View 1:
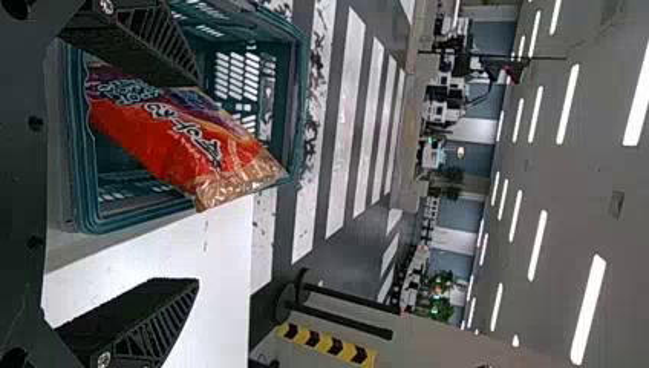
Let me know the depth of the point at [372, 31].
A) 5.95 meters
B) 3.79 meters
B)
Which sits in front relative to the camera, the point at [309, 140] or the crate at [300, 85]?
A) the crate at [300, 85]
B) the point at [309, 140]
A)
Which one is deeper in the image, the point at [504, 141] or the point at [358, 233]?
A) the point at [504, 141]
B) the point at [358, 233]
A)
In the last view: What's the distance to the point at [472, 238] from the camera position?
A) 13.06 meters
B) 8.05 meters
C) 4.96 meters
A)
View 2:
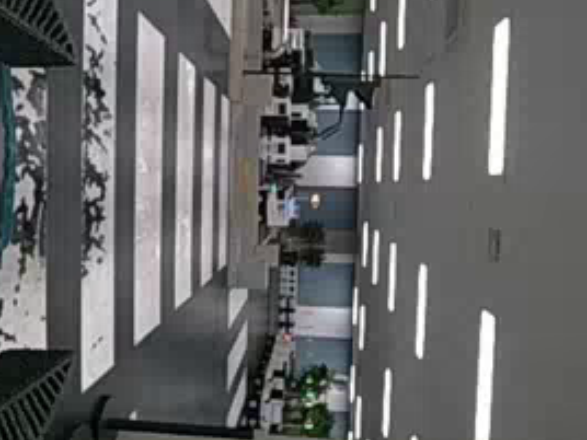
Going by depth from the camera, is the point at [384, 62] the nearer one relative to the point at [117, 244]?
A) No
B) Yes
A)
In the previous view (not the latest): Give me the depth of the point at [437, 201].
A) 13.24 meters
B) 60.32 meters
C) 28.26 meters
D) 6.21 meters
A)
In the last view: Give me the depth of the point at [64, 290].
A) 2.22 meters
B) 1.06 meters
A)
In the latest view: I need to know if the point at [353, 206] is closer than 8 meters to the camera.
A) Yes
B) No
B)
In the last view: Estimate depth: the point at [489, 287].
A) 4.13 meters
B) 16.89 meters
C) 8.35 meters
A)
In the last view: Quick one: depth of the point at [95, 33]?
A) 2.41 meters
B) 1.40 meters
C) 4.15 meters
A)
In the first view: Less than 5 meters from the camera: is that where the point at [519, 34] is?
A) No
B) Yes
A)
